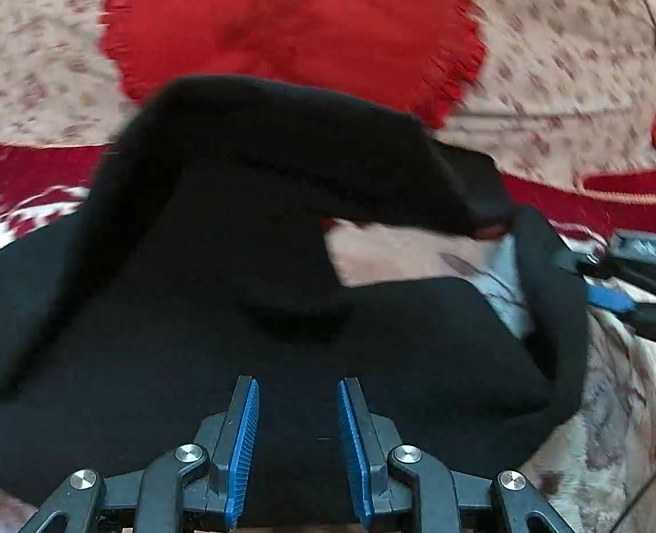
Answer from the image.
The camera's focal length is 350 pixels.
- pixel (366,195) or pixel (201,326) in front: Pixel (201,326)
- depth of pixel (288,509): 12.8 cm
- distance from pixel (410,385) to pixel (385,319): 3.8 cm
- pixel (385,319) distance to camera: 18.3 cm
- distance between pixel (234,358) and pixel (288,509): 7.7 cm
- pixel (281,123) camera distance: 18.2 cm
